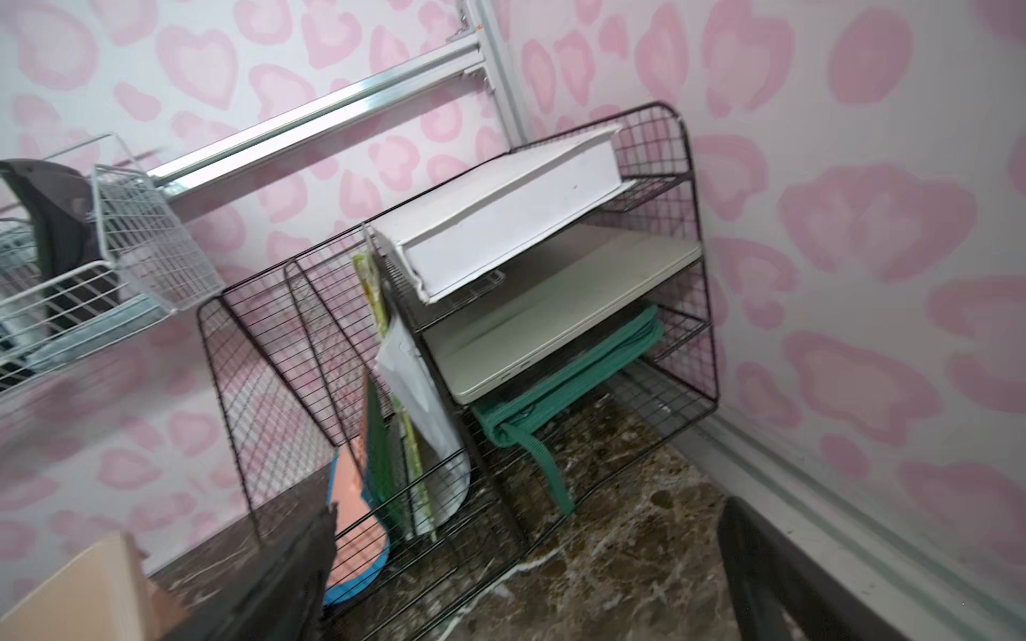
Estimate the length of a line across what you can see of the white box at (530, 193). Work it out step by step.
Physical size: about 17.2 cm
Edges: (397, 264), (613, 150)
Size in pixels = sqrt((613 - 397)^2 + (264 - 150)^2) = 244 px
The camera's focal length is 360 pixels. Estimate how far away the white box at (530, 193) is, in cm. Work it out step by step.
Distance = focal length * physical size / size in pixels = 360 * 17.2 / 244 = 25.4 cm
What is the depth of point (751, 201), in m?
0.259
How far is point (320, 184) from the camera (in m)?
0.458
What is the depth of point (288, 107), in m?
0.427
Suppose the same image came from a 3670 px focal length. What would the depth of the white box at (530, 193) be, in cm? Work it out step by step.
Distance = focal length * physical size / size in pixels = 3670 * 17.2 / 244 = 258.7 cm
